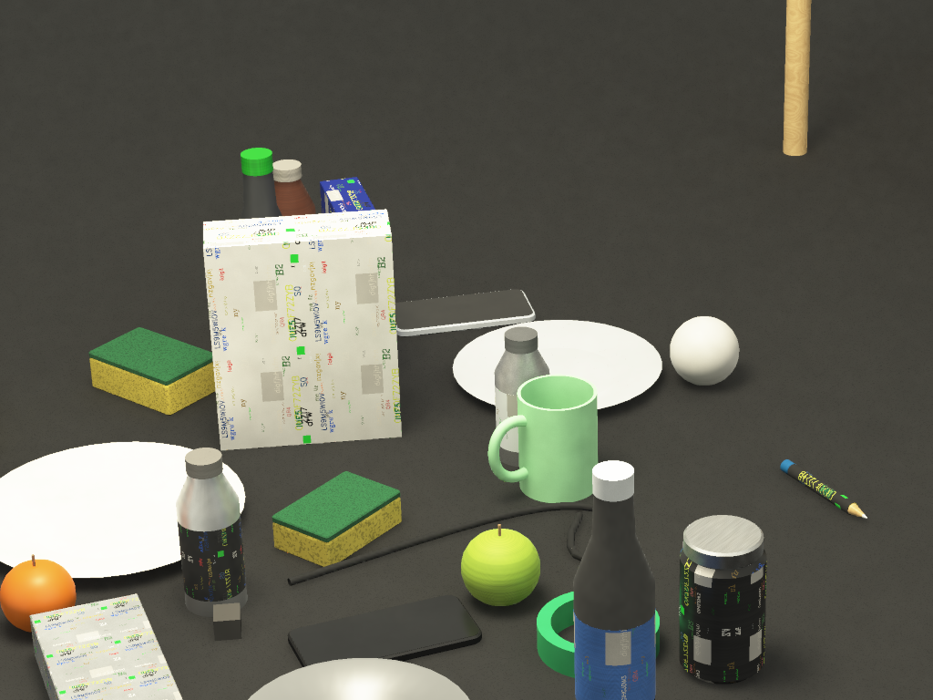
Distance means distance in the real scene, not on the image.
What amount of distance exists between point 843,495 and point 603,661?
17.29 inches

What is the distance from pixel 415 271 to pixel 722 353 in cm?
43.3

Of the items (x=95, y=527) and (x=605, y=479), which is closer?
(x=605, y=479)

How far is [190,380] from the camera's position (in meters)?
2.394

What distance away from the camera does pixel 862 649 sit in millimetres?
1984

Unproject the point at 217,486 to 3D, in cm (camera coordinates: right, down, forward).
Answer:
(-20.2, 11.0, 202.1)

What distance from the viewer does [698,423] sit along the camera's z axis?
7.667ft

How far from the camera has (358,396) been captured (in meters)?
2.308

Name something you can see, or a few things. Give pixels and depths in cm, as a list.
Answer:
- block (227, 622): 202.0 cm
- marker (821, 488): 219.8 cm

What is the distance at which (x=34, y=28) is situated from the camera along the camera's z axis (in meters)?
3.445

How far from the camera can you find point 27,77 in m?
3.264

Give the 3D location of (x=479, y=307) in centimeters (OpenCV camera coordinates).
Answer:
(1.4, -4.4, 256.3)

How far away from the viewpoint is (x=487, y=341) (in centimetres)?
248.1

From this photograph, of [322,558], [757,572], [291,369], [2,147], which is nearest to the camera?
[757,572]

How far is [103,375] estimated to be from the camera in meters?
2.427

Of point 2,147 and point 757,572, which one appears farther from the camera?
point 2,147

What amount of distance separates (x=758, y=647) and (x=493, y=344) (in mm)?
621

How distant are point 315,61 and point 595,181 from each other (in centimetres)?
56.6
